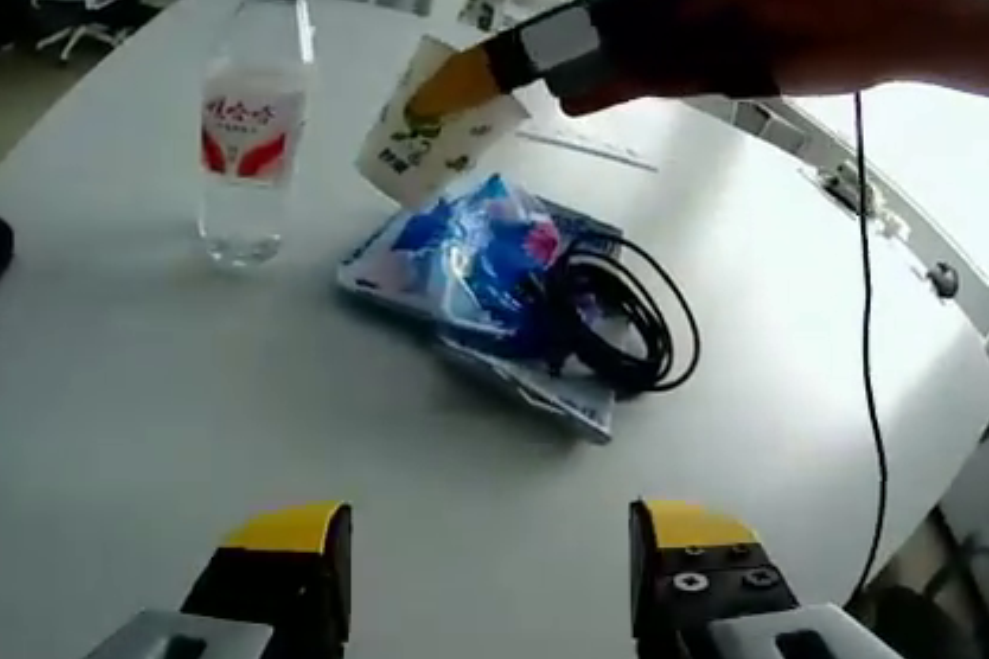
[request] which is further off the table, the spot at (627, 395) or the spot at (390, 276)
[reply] the spot at (390, 276)
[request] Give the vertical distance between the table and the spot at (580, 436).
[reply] 0.0 cm
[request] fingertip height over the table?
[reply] 8.4 cm
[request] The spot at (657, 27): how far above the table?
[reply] 19.1 cm
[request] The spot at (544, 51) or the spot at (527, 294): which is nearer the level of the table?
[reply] the spot at (527, 294)
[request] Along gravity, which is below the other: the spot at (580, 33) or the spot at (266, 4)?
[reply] the spot at (266, 4)
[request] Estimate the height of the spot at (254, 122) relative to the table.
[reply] 9.3 cm
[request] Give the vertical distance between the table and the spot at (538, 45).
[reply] 16.3 cm
